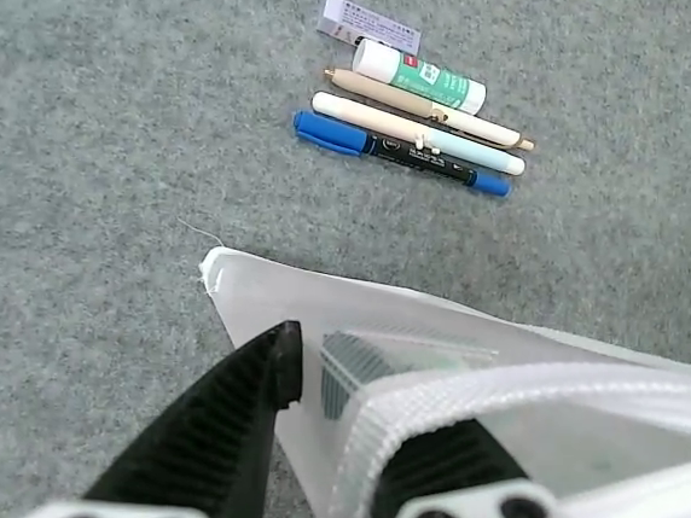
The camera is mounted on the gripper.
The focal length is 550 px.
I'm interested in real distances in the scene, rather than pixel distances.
From pixel <451, 278> to pixel <650, 265> it is 158mm.
Ranking pixel <169, 372> and pixel <650, 265> by depth, the farther comes out as pixel <650, 265>.
Of pixel <451, 278> and pixel <18, 286>, the one sitting further away is pixel <451, 278>.
From the lens, pixel <561, 77> is about 358mm away.
Pixel <201, 199> and pixel <561, 77> sit about 246mm from each other.
